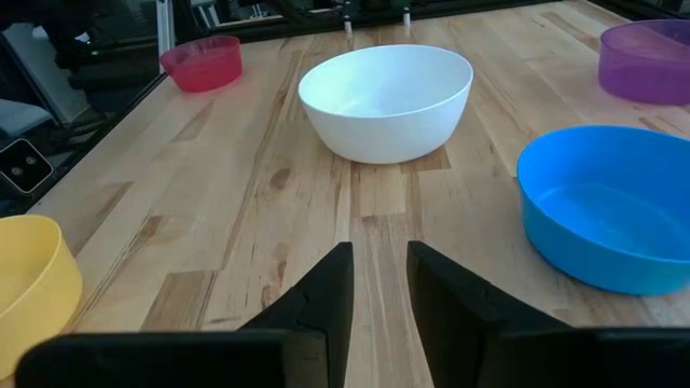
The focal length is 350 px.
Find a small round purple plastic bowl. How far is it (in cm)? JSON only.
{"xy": [645, 46], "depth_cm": 39.3}
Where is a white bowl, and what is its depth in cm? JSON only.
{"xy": [384, 95], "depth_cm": 39.8}
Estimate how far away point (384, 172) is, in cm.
31.6
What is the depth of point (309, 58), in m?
0.579
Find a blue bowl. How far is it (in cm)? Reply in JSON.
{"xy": [605, 178], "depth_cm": 25.6}
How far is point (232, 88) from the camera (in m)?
0.519
